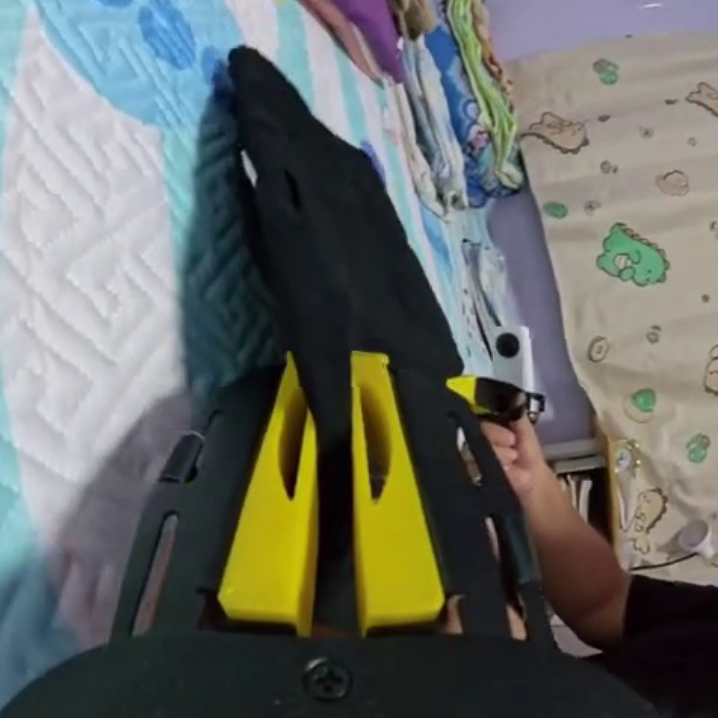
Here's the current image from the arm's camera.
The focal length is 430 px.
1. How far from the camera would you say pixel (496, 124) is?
109.9 cm
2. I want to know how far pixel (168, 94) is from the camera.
19.4 cm
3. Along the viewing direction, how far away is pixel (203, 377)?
18.6 cm
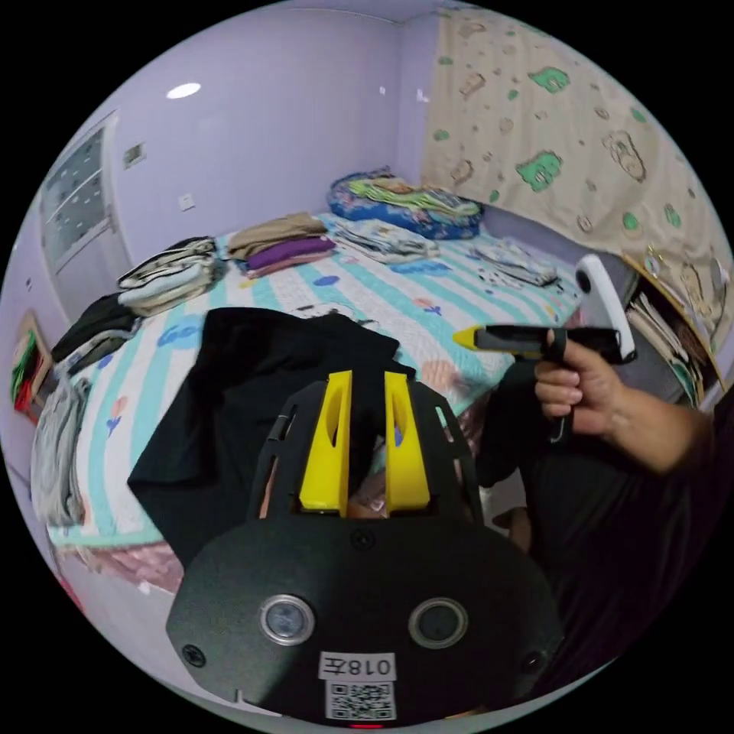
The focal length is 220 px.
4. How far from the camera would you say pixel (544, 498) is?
24.7 cm
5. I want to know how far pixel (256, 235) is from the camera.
61.7 cm
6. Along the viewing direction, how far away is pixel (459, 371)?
39.6 cm
